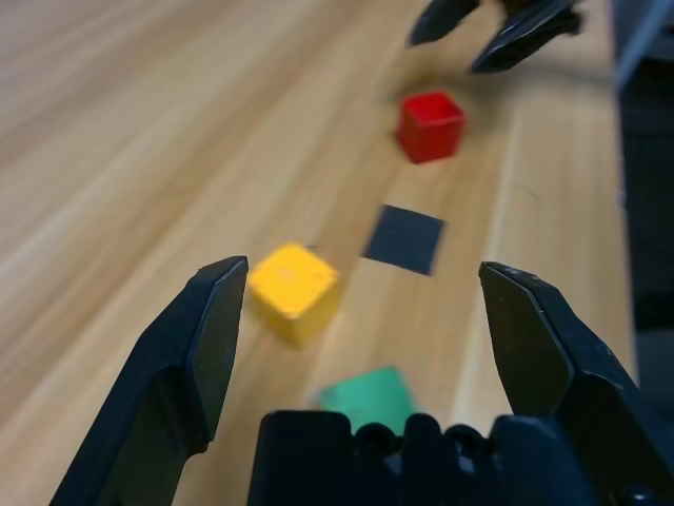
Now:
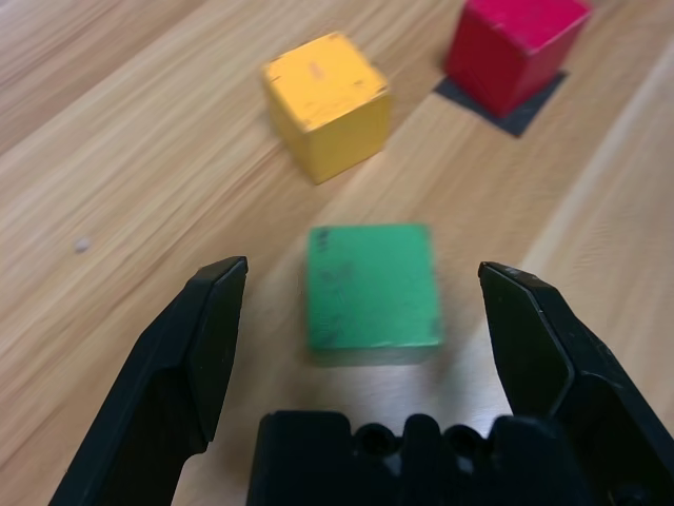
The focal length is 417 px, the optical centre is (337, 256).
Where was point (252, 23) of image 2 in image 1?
[211, 237]
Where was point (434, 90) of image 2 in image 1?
[362, 255]
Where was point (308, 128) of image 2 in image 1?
[292, 317]
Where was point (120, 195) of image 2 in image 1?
hidden
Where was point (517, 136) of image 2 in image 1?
[428, 275]
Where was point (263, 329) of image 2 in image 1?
hidden
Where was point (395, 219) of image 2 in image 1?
[366, 360]
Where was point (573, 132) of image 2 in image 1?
[463, 261]
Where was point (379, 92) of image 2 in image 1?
[331, 278]
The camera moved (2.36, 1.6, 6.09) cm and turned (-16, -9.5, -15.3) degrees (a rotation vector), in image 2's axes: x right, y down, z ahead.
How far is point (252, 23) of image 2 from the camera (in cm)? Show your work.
Match in image 1: (211, 237)
Lens distortion: small
Without the rotation = (211, 237) rotated by (16, 9.5, 15.3) degrees = (303, 94)
Disparity in y = 94 - 23 = 71 px
Pixels from centre = 94 - 256 = -162 px
Depth = (focal length · move down - pixels from centre · move ahead) / disparity = (417 · 1.6 - (-162) · 6.09) / 71 = (667.2 - (-986.58)) / 71 = 1653.78 / 71 = 23.3 cm
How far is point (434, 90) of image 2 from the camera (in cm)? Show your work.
Match in image 1: (362, 255)
Lens distortion: small
Without the rotation = (362, 255) rotated by (16, 9.5, 15.3) degrees = (450, 152)
Disparity in y = 152 - 90 = 62 px
Pixels from centre = 152 - 256 = -104 px
Depth = (focal length · move down - pixels from centre · move ahead) / disparity = (417 · 1.6 - (-104) · 6.09) / 62 = (667.2 - (-633.36)) / 62 = 1300.56 / 62 = 21.0 cm
